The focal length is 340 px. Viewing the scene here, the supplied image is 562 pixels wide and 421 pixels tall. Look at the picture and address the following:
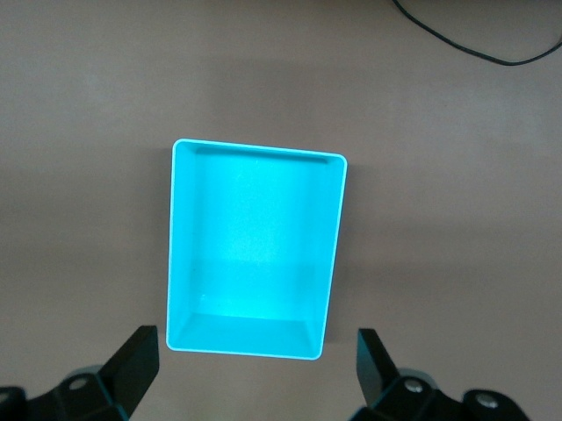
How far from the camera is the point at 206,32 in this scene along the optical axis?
52.4 cm

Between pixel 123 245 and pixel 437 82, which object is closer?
pixel 437 82

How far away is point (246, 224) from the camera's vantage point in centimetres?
58.0

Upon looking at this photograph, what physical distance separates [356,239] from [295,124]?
0.222 metres

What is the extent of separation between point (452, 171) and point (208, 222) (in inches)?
16.72

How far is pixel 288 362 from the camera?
0.634 metres

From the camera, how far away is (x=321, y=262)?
0.549m

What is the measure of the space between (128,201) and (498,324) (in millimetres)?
706

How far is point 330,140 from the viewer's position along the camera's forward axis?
1.840 feet

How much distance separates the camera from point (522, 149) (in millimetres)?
573

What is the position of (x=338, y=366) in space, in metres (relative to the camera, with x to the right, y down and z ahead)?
(0.104, 0.292, 0.639)

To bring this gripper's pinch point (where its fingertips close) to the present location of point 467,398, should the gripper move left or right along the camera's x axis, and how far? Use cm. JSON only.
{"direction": "right", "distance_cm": 6.4}

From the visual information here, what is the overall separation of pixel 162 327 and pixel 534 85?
0.762 meters

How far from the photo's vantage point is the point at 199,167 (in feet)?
1.829

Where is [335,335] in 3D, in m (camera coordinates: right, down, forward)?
(0.097, 0.229, 0.626)

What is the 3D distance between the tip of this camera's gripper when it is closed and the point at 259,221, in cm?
42.0

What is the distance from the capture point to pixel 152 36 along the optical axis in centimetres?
52.3

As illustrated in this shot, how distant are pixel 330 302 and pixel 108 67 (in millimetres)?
538

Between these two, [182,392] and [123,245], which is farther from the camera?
[182,392]

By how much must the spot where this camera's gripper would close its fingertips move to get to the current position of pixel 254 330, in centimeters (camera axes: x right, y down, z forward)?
(-3.8, 14.1, 41.2)

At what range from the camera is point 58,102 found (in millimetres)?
537

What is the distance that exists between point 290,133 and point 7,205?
0.489 metres

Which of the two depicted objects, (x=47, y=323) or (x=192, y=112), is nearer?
(x=192, y=112)

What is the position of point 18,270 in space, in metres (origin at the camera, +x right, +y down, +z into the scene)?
(-0.462, 0.103, 0.587)

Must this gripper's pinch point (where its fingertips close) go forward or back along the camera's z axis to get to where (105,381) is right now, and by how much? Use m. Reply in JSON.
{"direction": "back", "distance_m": 0.051}
